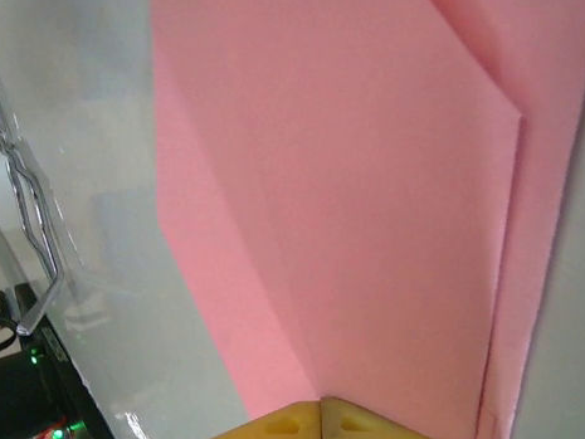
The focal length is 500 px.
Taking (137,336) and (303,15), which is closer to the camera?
(303,15)

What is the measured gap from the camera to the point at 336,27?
0.232 ft

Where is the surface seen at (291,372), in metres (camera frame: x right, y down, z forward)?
(0.000, 0.032, 0.102)

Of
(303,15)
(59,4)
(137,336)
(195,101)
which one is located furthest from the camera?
(137,336)

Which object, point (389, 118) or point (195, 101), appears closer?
point (389, 118)

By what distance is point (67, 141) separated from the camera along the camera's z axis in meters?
0.21

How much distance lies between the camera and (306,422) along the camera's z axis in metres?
0.08

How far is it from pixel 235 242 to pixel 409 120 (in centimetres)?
5.6

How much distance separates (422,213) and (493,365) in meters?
0.02

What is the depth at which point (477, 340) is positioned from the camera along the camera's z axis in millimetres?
62

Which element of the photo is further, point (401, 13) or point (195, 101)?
point (195, 101)

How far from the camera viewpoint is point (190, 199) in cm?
12.3

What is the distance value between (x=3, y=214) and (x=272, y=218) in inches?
16.35

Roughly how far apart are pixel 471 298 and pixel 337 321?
0.03m

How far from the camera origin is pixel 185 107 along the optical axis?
0.11m

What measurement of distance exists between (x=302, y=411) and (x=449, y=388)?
0.03 metres

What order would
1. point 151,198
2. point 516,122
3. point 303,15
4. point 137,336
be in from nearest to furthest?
point 516,122 → point 303,15 → point 151,198 → point 137,336

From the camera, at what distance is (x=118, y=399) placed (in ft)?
0.82

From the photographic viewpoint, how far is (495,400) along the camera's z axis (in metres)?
0.06

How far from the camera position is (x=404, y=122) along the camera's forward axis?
6.5 cm

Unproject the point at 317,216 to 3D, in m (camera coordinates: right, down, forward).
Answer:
(0.004, 0.000, 0.084)

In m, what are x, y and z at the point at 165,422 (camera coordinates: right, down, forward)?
(-0.050, 0.080, 0.192)

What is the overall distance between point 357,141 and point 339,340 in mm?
36
